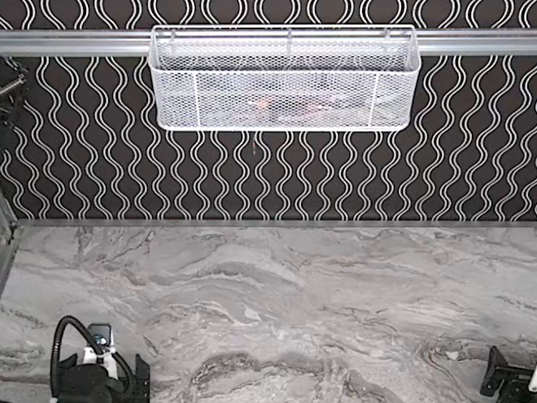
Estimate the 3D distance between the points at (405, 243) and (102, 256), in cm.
59.1
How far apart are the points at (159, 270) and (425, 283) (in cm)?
50.0
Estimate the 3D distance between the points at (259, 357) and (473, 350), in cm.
36.9
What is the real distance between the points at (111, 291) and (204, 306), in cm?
17.8
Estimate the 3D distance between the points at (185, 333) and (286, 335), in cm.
17.8
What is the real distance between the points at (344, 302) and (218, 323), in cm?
23.2
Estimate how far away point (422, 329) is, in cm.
106.6
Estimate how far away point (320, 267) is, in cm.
115.6
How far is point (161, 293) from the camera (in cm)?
111.7
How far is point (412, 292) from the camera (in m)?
1.121
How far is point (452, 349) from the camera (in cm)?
104.1
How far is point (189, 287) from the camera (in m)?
1.124
